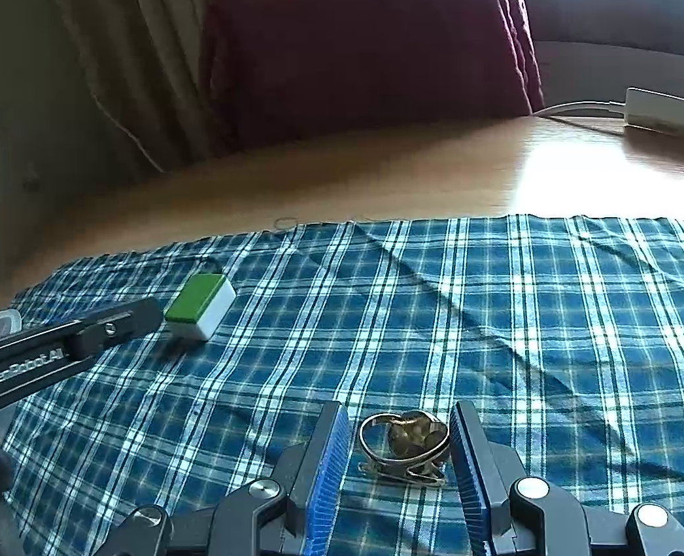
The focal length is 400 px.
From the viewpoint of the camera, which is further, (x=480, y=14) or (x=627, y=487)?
(x=480, y=14)

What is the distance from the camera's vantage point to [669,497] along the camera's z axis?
94 mm

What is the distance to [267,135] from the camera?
21.94 inches

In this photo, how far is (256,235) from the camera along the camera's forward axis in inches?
12.02

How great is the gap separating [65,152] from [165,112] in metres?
0.244

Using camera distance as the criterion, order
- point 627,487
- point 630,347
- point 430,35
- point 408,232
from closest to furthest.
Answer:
point 627,487, point 630,347, point 408,232, point 430,35

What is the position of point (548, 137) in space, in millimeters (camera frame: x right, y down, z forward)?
(192, -138, 334)

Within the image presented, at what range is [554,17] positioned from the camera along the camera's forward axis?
446mm

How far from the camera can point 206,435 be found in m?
0.177

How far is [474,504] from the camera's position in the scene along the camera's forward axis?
7.3 centimetres

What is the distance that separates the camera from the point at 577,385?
0.143m

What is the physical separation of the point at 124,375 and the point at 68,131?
29.51 inches

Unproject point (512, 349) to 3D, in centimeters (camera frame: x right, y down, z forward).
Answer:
(7.5, 3.1, 16.7)

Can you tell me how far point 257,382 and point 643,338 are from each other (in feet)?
0.616

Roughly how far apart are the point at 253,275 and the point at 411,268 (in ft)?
0.346

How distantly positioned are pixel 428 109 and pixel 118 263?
0.367 m

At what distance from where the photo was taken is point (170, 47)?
0.583m

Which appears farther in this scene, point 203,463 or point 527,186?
point 527,186

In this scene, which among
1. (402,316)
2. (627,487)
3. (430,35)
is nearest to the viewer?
(627,487)

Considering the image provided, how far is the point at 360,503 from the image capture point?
134 millimetres

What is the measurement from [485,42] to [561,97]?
222 mm

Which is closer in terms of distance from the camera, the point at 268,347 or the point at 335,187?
the point at 268,347

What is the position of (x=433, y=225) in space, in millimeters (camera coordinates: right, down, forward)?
(59, -34, 257)
